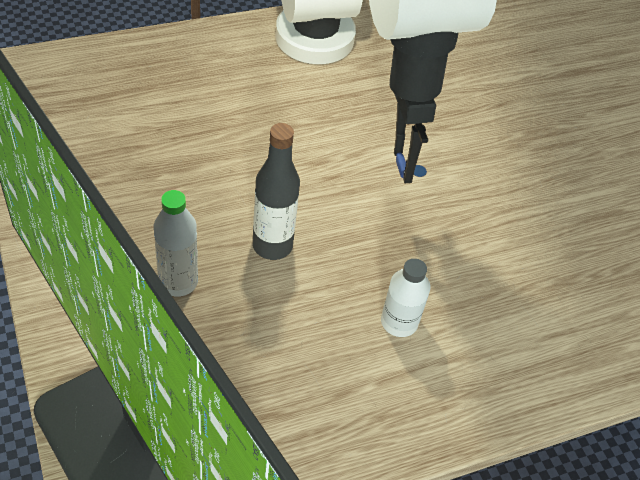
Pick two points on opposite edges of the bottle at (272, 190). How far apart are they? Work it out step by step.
Actual span ≈ 5.8 cm
Opposite edges: (255, 190), (298, 192)
Span in pixels = √((298 - 255)² + (192 - 190)²) = 43 px
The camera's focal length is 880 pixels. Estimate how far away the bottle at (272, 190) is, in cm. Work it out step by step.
Distance from the camera = focal length × actual span / span in pixels = 880 × 5.8 / 43 = 118.7 cm
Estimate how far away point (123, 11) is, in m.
2.846
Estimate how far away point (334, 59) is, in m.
1.544
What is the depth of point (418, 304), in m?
1.151
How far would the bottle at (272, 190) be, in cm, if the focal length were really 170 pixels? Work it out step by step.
Distance from the camera = focal length × actual span / span in pixels = 170 × 5.8 / 43 = 22.9 cm
